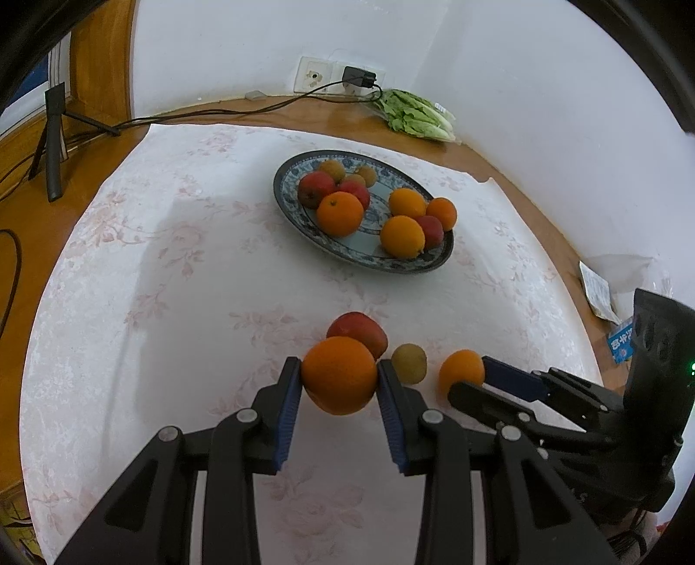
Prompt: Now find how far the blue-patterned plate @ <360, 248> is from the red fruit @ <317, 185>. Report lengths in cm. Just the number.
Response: 6.2

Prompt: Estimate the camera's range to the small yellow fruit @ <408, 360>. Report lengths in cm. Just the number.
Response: 14.9

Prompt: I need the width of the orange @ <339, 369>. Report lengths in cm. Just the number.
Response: 3.1

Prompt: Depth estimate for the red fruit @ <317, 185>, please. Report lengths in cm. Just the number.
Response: 19.9

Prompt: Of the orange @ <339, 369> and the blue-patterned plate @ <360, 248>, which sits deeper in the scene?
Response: blue-patterned plate

